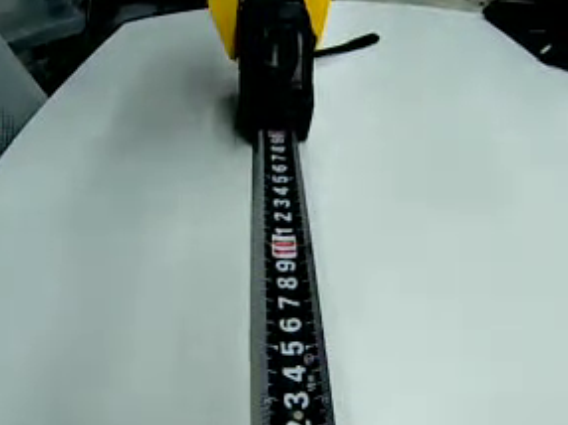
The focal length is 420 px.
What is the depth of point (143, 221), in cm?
21.5
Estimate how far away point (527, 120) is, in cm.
30.0
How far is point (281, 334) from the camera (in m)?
0.155
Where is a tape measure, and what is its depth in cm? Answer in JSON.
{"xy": [296, 412], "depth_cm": 13.2}
